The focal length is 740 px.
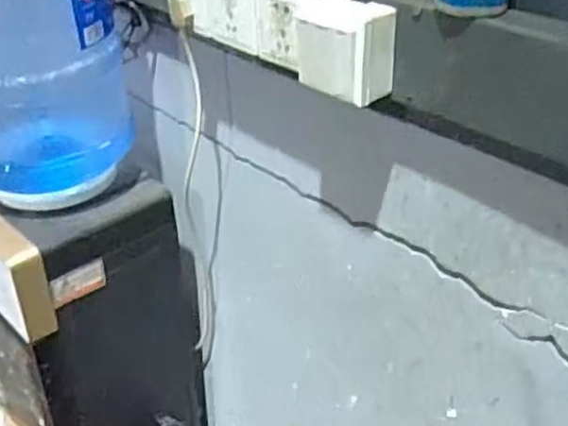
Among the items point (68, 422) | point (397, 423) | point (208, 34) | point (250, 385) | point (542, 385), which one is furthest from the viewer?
point (250, 385)

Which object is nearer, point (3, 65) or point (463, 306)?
point (463, 306)

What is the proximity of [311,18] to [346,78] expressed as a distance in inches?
2.73

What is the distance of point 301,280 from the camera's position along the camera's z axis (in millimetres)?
1041

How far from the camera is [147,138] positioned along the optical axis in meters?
1.24

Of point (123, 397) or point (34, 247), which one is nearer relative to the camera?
point (34, 247)

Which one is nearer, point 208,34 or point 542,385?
point 542,385

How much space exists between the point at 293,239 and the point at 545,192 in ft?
1.35

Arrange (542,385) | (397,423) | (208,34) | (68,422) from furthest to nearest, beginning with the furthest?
(68,422), (397,423), (208,34), (542,385)

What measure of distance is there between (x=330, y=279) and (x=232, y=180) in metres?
0.22

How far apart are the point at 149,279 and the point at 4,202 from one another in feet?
0.84

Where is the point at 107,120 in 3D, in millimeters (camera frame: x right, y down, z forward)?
(-254, -133, 1046)

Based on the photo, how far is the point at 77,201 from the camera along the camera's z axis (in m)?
1.11

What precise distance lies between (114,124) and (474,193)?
0.55m

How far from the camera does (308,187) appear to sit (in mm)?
944

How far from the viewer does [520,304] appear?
29.77 inches

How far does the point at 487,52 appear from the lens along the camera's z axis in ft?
2.10

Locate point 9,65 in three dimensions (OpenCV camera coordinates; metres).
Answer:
(-0.349, -0.188, 0.918)

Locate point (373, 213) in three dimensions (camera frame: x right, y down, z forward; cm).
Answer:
(10.4, 0.1, 87.1)

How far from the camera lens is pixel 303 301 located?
1.06m

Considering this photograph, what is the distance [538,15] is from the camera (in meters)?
0.64

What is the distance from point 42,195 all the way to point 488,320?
0.67 meters

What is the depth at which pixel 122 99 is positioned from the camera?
3.455 ft
